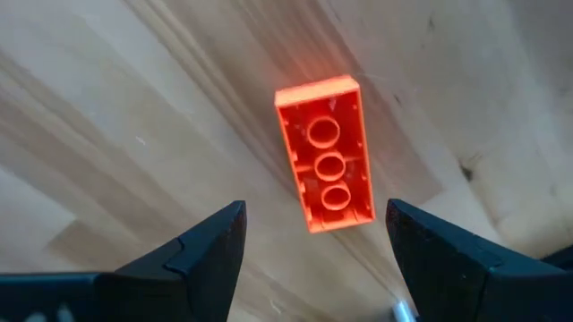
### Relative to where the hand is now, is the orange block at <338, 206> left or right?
Right.

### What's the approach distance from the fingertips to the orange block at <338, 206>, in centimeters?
2.3 cm.

